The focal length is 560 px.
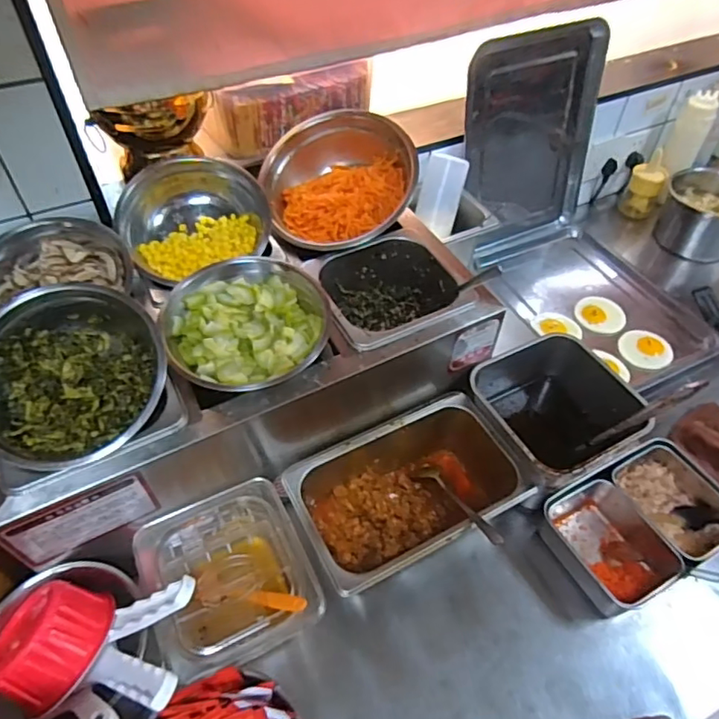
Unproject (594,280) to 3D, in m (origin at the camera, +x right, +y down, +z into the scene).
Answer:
(0.442, -0.148, 1.052)

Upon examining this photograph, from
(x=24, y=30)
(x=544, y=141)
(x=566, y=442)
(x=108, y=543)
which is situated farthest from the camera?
(x=544, y=141)

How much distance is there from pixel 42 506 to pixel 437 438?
459 millimetres

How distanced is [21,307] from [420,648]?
552 mm

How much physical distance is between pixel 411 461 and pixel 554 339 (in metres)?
0.260

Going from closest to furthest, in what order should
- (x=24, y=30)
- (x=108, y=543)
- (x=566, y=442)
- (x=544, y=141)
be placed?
(x=24, y=30)
(x=108, y=543)
(x=566, y=442)
(x=544, y=141)

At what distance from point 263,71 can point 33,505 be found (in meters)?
0.572

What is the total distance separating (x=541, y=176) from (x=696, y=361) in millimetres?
451

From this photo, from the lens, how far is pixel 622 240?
1221 mm

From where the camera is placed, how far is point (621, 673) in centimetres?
60.2

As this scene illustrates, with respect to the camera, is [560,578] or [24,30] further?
[560,578]

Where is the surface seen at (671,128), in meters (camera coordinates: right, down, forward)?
(0.641, -0.475, 1.148)

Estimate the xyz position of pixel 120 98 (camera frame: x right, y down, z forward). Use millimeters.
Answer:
(-276, -302, 647)

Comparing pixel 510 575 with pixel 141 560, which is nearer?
pixel 141 560

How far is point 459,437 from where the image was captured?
2.393ft

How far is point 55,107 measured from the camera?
0.641 metres

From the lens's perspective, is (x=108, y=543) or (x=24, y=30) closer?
(x=24, y=30)

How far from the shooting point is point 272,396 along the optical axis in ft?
1.893

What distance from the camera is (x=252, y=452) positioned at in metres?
0.666

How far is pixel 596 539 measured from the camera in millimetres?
704

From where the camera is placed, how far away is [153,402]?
541 millimetres

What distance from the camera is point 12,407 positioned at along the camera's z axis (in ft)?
1.780

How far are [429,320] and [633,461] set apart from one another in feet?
1.129
